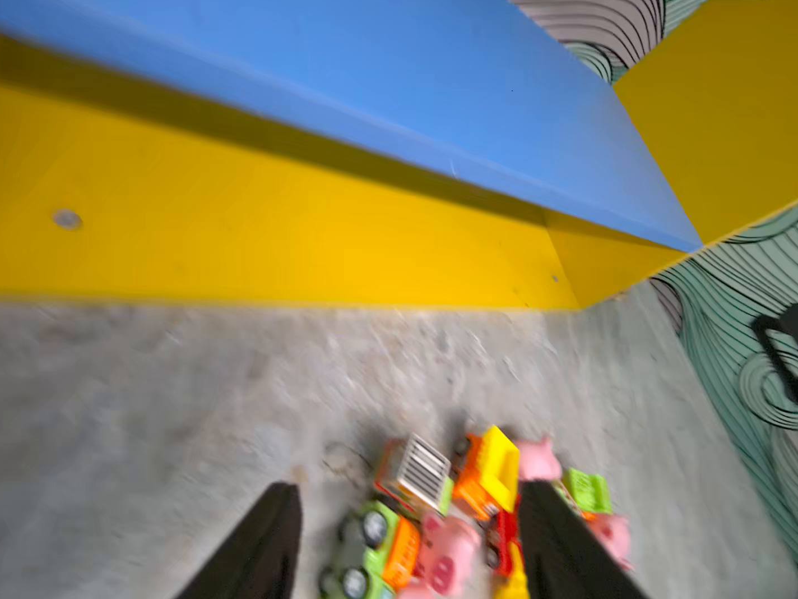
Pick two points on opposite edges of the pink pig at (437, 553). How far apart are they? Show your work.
Real size ≈ 2.9 cm
Endpoints: (419, 551), (472, 559)
Size in pixels = √((472 - 419)² + (559 - 551)²) = 54 px
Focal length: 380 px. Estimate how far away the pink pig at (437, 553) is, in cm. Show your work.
Distance = focal length × real size / size in pixels = 380 × 2.9 / 54 = 20.4 cm
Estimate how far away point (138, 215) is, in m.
0.196
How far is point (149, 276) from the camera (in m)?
0.187
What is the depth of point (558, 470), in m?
0.278
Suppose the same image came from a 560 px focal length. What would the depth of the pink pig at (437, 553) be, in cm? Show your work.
Distance = focal length × real size / size in pixels = 560 × 2.9 / 54 = 30.1 cm
